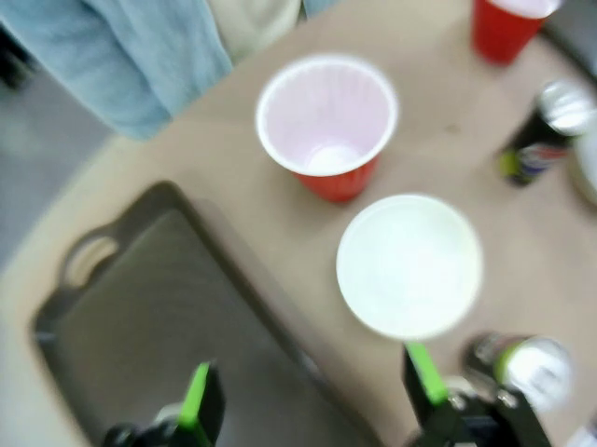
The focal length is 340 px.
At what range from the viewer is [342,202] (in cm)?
31.7

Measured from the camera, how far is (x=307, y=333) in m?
0.296

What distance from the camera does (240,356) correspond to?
0.962 feet

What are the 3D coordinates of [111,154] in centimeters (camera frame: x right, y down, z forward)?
(-20.9, -9.0, 35.0)

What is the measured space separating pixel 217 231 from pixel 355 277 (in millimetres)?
138

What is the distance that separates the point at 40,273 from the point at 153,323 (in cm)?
17.4

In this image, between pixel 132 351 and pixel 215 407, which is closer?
pixel 215 407

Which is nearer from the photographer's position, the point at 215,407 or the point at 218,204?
the point at 215,407

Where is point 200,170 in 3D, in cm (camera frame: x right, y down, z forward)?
(-9.3, -6.2, 33.5)

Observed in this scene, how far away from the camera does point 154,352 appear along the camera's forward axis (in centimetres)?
30.0

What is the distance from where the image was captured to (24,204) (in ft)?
4.733

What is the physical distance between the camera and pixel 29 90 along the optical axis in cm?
165.3

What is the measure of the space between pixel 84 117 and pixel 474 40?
1.819 metres

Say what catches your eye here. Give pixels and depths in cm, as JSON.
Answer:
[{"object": "plain dark can", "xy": [527, 368], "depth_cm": 16.0}]

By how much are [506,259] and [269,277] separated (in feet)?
0.786

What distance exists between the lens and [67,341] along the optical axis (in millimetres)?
306

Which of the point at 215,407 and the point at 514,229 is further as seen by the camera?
the point at 514,229

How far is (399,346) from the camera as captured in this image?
28.7 centimetres
